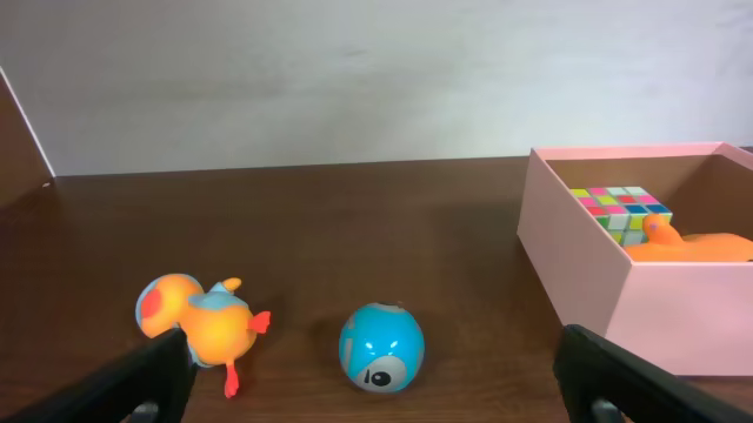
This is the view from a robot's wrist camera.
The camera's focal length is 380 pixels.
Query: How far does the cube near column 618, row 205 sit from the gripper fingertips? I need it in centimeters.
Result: Approximately 35.3 cm
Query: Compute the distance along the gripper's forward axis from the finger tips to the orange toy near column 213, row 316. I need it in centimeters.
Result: Approximately 14.1 cm
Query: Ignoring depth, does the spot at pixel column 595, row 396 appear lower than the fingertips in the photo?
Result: Yes
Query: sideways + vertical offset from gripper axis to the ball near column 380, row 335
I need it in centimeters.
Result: Right by 0.2 cm, down by 10.6 cm
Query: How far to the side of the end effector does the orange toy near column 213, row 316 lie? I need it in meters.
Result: Left by 0.118 m
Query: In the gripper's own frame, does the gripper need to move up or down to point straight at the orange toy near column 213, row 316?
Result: Down
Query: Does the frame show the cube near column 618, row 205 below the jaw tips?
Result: No
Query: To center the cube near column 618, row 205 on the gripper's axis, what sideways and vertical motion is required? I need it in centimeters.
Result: Right by 22.9 cm, down by 8.0 cm
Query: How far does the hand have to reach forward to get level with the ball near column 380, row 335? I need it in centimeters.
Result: Approximately 11.4 cm
